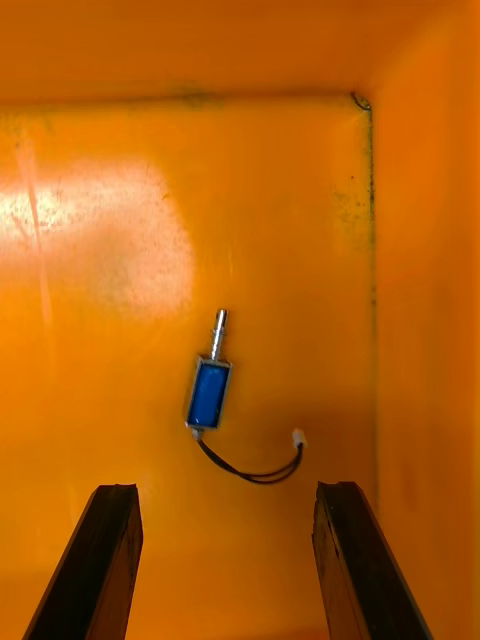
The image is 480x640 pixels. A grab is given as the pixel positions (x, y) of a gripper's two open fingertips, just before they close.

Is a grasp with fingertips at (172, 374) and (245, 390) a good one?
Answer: Yes

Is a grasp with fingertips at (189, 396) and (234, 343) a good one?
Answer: No

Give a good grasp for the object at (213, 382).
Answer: [[167, 381], [248, 393]]

